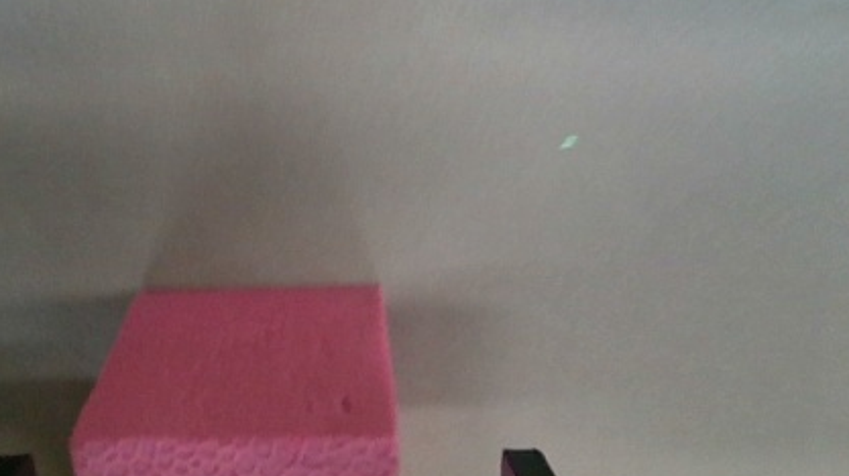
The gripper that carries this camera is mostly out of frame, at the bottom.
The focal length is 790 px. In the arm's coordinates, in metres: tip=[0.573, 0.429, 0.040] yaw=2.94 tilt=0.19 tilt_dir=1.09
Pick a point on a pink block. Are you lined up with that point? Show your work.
Pink block: at (247, 464)
Where the gripper would land: (270, 466)
Offset right in the picture ~ -0.001 m
Offset up in the picture ~ 0.017 m
Picture right, in the arm's axes = (cos(yaw), sin(yaw)) = (cos(2.94), sin(2.94)) = (-0.980, 0.200)
Picture up, in the arm's axes = (-sin(yaw), cos(yaw)) = (-0.200, -0.980)
Move = offset right * picture right + offset up * picture up = -0.001 * (-0.980, 0.200) + 0.017 * (-0.200, -0.980) = (-0.002, -0.017) m
New position = tip + move = (0.573, 0.429) + (-0.002, -0.017) = (0.571, 0.412) m
Distance to move = sqrt((-0.002)**2 + (-0.017)**2) = 0.017 m
Lined up (within 0.02 m)? 0.017 < 0.02, so yes
